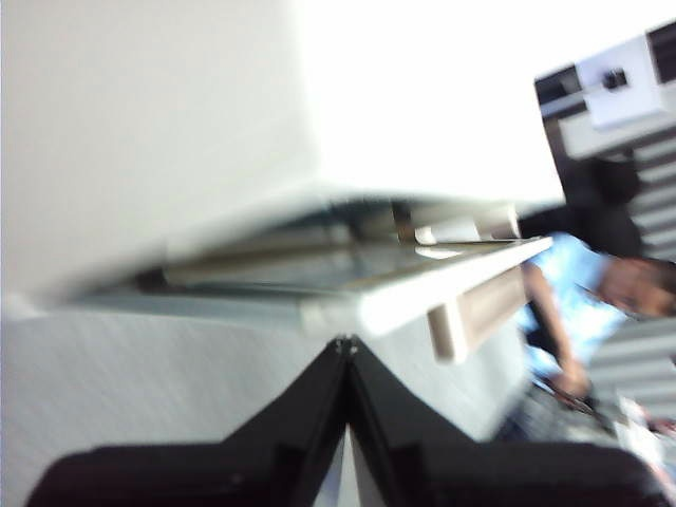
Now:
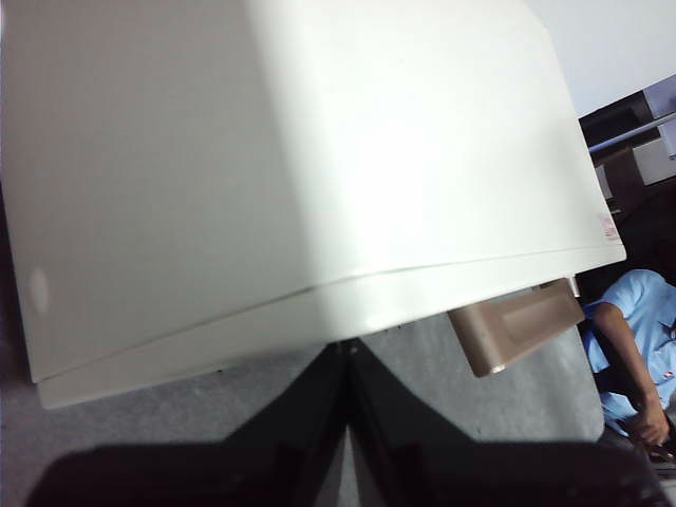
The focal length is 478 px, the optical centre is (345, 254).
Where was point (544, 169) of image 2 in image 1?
[506, 78]
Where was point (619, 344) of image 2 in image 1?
[542, 301]
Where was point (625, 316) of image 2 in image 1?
[549, 275]
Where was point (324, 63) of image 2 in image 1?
out of view
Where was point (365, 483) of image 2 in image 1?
on the gripper
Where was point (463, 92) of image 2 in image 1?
out of view
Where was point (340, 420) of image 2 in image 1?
on the gripper
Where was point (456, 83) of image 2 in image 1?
out of view
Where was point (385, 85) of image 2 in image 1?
out of view
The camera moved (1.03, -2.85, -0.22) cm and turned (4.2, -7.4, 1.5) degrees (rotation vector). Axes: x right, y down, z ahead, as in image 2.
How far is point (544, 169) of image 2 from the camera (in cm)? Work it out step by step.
Match in image 1: (506, 78)
Lens distortion: small
With the camera's turn undone = (506, 78) rotated by (-4.2, 7.4, -1.5) degrees = (569, 104)
Shift in y = 104 - 169 = -65 px
Pixels from centre = 104 - 254 = -150 px
Depth = (focal length × move down - pixels from centre × move ahead) / shift = (478 × (-2.85) - (-150) × (-0.22)) / (-65) = (-1362.3 - 33) / (-65) = -1395.3 / (-65) = 21.5 cm
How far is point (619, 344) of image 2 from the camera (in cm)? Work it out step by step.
Match in image 1: (542, 301)
Lens distortion: small
With the camera's turn undone = (542, 301) rotated by (-4.2, 7.4, -1.5) degrees = (623, 335)
Shift in y = 335 - 344 = -9 px, too small to triangulate
Depth by eye ≈ 144.5 cm
